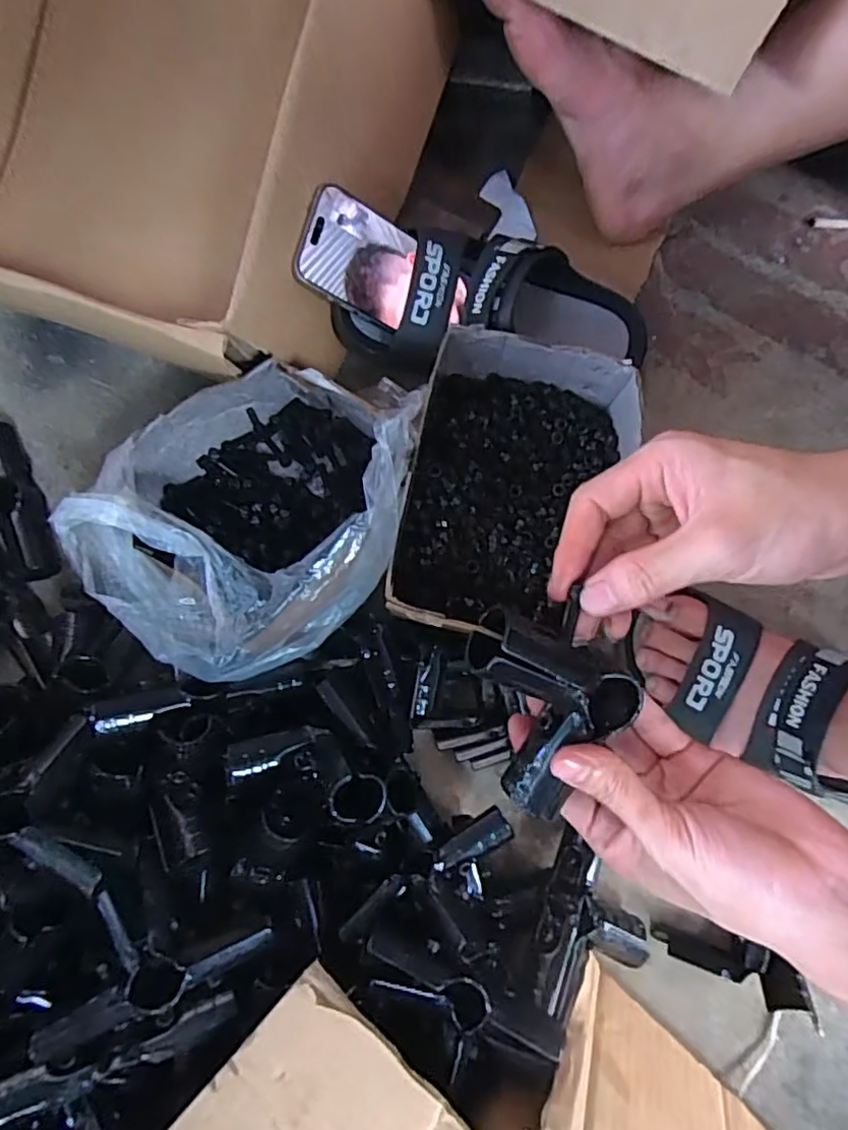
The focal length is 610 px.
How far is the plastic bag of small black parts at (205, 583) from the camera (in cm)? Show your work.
Endpoints: (149, 654), (420, 392)
True span ≈ 27.0 cm
Span in pixels = sqrt((420 - 149)^2 + (654 - 392)^2) = 377 px
Depth = focal length * true span / span in pixels = 610 * 27.0 / 377 = 43.7 cm
